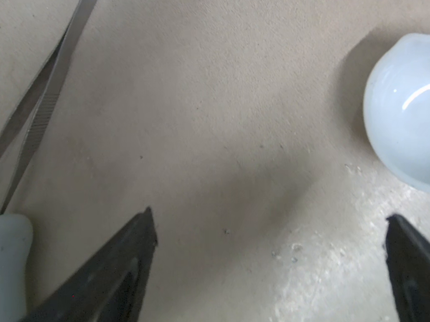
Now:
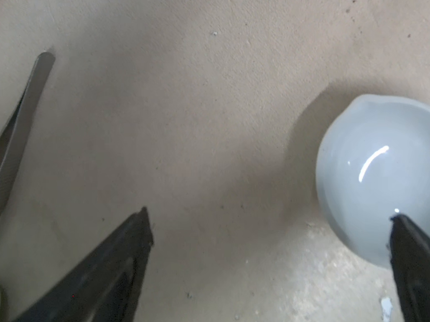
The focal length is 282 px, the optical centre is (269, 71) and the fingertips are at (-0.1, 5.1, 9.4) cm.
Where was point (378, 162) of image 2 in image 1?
[422, 100]
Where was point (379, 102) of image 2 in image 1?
[426, 41]
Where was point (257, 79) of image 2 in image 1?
[300, 26]
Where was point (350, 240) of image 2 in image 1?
[397, 167]
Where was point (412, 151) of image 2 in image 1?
out of view
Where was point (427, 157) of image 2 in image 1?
out of view
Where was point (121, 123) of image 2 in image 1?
[162, 65]
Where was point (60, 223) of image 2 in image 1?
[96, 160]
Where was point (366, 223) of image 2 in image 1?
[411, 155]
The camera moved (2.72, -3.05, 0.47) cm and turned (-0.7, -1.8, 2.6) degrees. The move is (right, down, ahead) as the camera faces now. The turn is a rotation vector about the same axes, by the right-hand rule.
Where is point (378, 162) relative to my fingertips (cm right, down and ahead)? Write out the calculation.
Match in image 1: (422, 100)
Lens distortion: small
Without the rotation = (422, 100) rotated by (0.7, 1.8, -2.6) degrees = (435, 90)
Parallax in y = 90 − 162 = -72 px
Pixels from centre = 90 − 71 = 19 px
Depth = (focal length × move down − pixels from centre × move ahead) / parallax = (282 × (-3.05) − 19 × 0.47) / (-72) = (-860.1 − 8.93) / (-72) = -869.03 / (-72) = 12.1 cm
Right of the camera ≈ 4.7 cm
Down from the camera ≈ 3.7 cm
From the fingertips = (right, down, depth) − fingertips = (4.7, 3.7, 12.1) − (-0.1, 5.1, 9.4) = (4.8, -1.4, 2.7) cm
If I closed now, would that point be between the fingertips? no
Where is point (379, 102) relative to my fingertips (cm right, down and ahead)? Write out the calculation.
Match in image 1: (426, 41)
Lens distortion: small
Without the rotation = (426, 41) rotated by (0.7, 1.8, -2.6) degrees = (436, 29)
Parallax in y = 29 − 102 = -73 px
Pixels from centre = 29 − 71 = -42 px
Depth = (focal length × move down − pixels from centre × move ahead) / parallax = (282 × (-3.05) − (-42) × 0.47) / (-73) = (-860.1 − (-19.74)) / (-73) = -840.36 / (-73) = 11.5 cm
Right of the camera = (x − centre x) × depth / focal length = (379 − 269) × 11.5 / 282 = 4.5 cm
Down from the camera = (y − centre y) × depth / focal length = (102 − 71) × 11.5 / 282 = 1.3 cm
From the fingertips = (right, down, depth) − fingertips = (4.5, 1.3, 11.5) − (-0.1, 5.1, 9.4) = (4.6, -3.8, 2.1) cm
If I closed now, would that point be between the fingertips? no
